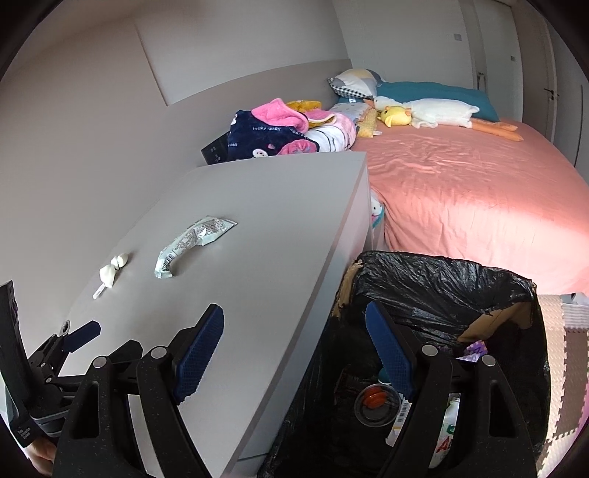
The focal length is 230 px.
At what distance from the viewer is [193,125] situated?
1.842 ft

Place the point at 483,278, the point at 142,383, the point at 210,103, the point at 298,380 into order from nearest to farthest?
1. the point at 142,383
2. the point at 298,380
3. the point at 483,278
4. the point at 210,103

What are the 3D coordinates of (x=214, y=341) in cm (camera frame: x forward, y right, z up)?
(9.8, -3.9, -4.5)

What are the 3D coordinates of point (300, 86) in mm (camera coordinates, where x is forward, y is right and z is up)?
(1067, 31, 931)

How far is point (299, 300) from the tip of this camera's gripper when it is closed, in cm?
8.1

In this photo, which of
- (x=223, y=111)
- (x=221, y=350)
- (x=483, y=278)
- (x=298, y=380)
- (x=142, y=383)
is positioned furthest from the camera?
(x=223, y=111)

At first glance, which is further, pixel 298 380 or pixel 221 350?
pixel 298 380

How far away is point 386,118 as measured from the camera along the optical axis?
116.3 cm

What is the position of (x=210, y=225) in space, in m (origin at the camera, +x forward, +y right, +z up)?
(0.300, -0.118, 0.029)

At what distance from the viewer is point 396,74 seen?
1881mm

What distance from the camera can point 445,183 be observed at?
69.5 cm

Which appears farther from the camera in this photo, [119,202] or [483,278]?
[119,202]

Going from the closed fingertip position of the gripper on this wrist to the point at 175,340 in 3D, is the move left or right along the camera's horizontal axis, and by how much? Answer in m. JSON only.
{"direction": "left", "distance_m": 0.051}

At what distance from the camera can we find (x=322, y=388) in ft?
0.85

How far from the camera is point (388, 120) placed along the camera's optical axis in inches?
45.46

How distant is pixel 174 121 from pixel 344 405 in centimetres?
80.1

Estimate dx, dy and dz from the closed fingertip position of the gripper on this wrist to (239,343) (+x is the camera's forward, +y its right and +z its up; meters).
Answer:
(0.062, -0.053, -0.053)

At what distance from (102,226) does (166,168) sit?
9.34 inches

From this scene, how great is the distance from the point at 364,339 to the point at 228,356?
242mm

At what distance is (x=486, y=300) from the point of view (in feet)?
0.84

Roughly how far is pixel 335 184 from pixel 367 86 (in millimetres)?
1657

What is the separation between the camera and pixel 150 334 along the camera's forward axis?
0.717 feet

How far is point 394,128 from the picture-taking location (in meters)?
1.13

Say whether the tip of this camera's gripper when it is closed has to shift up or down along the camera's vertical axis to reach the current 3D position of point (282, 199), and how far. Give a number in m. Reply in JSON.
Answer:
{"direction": "up", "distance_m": 0.109}

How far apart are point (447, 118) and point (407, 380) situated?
62.79 inches

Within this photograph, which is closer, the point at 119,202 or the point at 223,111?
the point at 119,202

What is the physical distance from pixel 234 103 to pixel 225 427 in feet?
2.91
